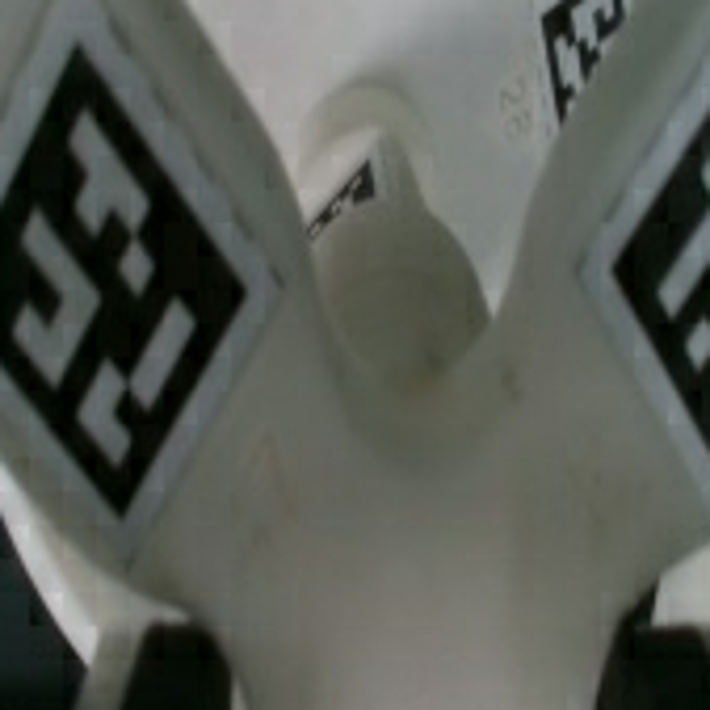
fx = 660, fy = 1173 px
The point at (321, 174) vs the point at (464, 476): is the first one farther from the camera? yes
The point at (703, 132) — depth? Tell me briefly. Estimated at 58 millimeters.
The point at (39, 632) is less than 100 millimeters from camera, true? no
Does the gap between the lens and the point at (455, 77) exceed 400 millimeters? no
What is the distance between the camera and the point at (481, 56)? Tell me briefly. Close to 166 millimeters.
What's the spatial distance between the point at (304, 18) and the point at (703, 132)? Tell me briefly. I get 117 millimeters.
Say how far the point at (455, 77) is from the point at (481, 56). Tell me briefly. Around 7 millimeters, point to point.
